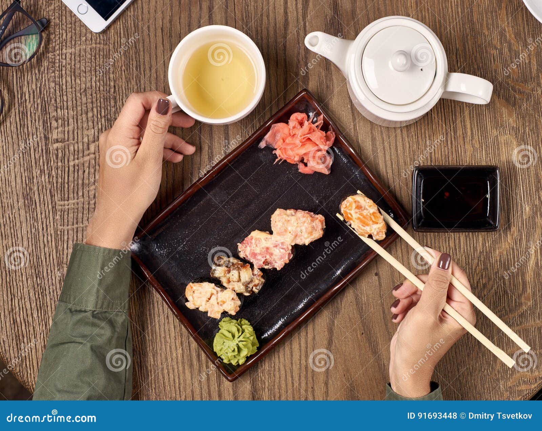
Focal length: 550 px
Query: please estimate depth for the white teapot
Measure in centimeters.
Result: 51.5 cm
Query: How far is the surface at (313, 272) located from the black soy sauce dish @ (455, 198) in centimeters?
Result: 17.2 cm
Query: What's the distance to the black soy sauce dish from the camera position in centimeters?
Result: 58.4 cm
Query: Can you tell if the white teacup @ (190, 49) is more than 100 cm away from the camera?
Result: nope
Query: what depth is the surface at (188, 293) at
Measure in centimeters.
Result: 59.8 cm
